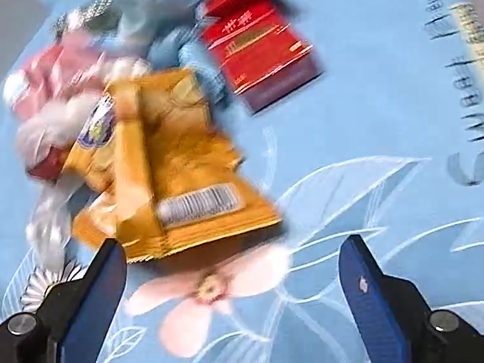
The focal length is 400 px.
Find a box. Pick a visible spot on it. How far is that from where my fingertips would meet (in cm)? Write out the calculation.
Where the fingertips would meet: pixel (240, 252), depth ≈ 12.9 cm
Box: pixel (258, 50), depth ≈ 26.8 cm
Forward = object depth − fingertip depth = 26.8 − 12.9 = 13.9 cm
Right of the fingertips ≈ 1.3 cm
Down from the fingertips ≈ -9.9 cm
Distance = √(forward² + right² + down²) = √(13.9² + 1.3² + (-9.9)²) = 17.1 cm
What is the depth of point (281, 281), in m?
0.189
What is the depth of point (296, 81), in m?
0.257
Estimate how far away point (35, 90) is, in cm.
29.9
